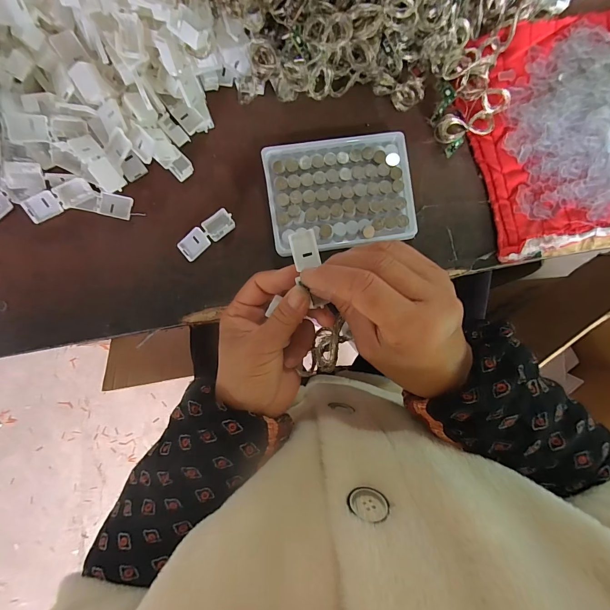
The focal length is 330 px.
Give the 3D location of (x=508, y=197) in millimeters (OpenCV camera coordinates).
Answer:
(197, -104, 319)

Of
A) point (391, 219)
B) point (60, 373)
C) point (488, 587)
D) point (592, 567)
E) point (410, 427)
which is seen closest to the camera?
point (488, 587)

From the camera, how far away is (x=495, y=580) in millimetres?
152

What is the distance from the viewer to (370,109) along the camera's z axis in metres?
0.32

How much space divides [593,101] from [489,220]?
14.3 cm

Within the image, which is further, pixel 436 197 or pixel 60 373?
pixel 60 373

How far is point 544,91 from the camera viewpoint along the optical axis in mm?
317

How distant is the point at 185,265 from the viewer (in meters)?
0.31

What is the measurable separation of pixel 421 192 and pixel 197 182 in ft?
0.70

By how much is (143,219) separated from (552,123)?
0.40 m

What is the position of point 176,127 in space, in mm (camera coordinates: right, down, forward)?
(-112, -154, 286)

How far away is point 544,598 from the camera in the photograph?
14.6 centimetres

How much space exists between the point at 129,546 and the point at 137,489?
0.04 meters

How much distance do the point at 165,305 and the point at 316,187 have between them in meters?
0.18

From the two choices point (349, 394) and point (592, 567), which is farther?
point (349, 394)

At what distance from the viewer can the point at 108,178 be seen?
10.73 inches

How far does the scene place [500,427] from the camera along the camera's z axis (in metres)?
0.22

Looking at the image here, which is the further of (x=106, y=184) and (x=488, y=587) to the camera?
(x=106, y=184)

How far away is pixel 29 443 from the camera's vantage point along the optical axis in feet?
3.23

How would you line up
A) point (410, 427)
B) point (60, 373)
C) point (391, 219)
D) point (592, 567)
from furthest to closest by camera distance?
point (60, 373) → point (391, 219) → point (410, 427) → point (592, 567)

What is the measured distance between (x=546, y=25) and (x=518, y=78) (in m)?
0.06

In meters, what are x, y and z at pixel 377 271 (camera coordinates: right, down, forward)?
(0.042, -0.019, 0.192)

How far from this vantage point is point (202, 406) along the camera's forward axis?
243 mm
